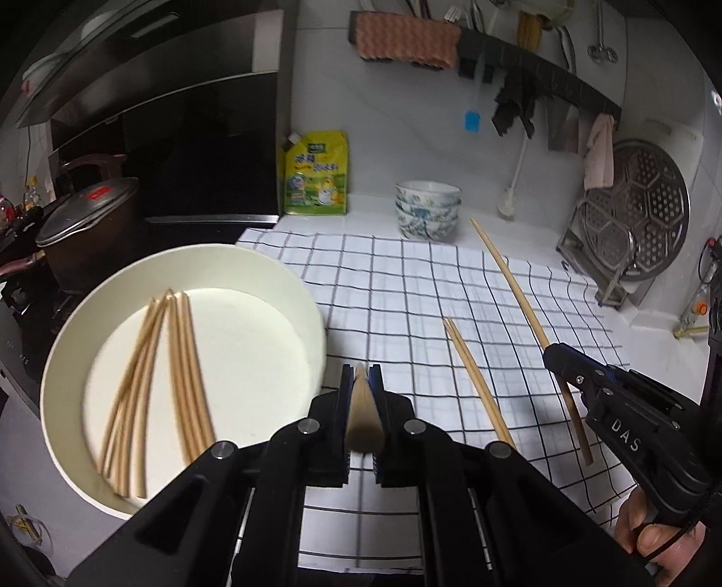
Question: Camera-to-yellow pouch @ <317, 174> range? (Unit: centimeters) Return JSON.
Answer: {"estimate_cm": 50.5}

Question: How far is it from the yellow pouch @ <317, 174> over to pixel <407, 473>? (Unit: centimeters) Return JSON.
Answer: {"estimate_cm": 54.3}

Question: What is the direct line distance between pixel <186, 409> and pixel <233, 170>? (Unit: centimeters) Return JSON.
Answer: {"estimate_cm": 44.4}

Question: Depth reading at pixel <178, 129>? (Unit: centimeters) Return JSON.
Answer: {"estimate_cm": 37.8}

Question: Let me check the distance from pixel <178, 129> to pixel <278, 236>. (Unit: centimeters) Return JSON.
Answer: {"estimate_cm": 33.0}

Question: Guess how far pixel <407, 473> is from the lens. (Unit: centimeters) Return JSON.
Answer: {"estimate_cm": 6.7}

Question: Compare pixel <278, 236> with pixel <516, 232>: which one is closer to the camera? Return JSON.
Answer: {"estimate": "pixel <278, 236>"}

